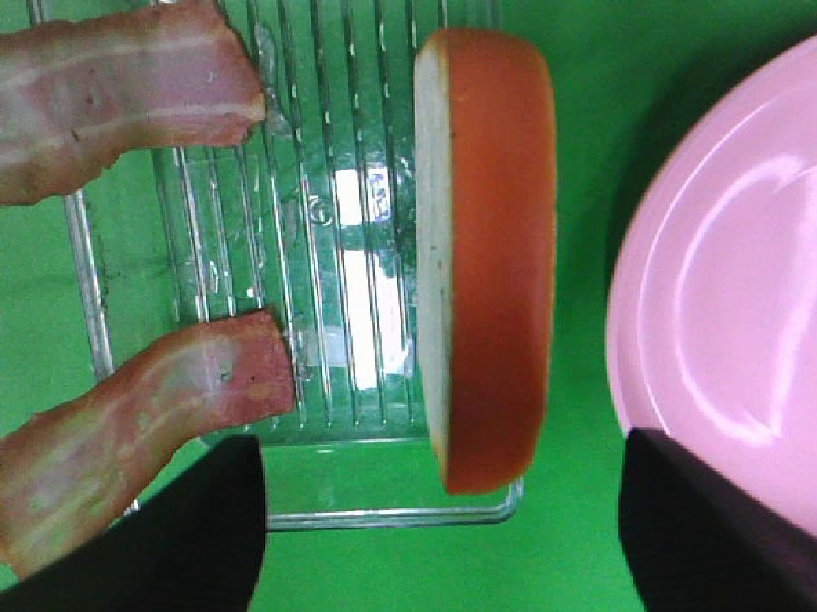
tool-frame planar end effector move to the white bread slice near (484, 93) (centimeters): 0.8 right, 6.4 up
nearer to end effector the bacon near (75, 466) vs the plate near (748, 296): bacon
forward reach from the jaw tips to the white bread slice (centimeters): 2.1
